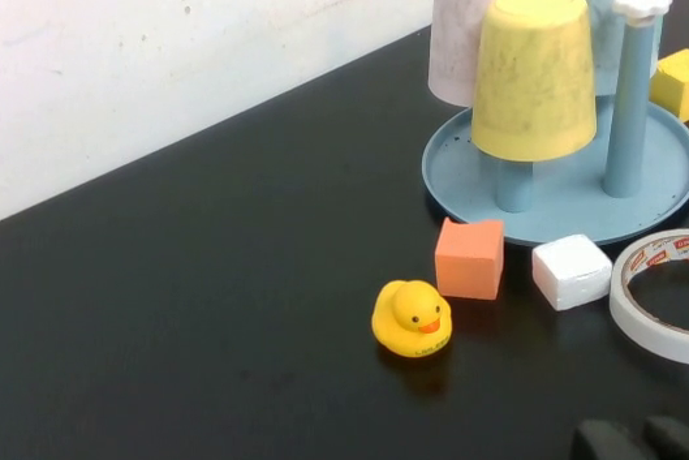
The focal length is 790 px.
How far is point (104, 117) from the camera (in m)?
0.635
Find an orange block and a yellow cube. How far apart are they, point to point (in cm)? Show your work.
Orange block: at (469, 249), depth ≈ 46.7 cm
Yellow cube: at (685, 80), depth ≈ 56.8 cm
Difference across the image ≈ 21.3 cm
Depth difference = 56.8 - 46.7 = 10.1 cm
Straight-line distance = √(difference across the image² + depth difference²) = √(21.3² + 10.1²) = 23.6 cm
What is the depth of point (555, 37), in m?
0.432
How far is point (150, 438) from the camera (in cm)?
44.2
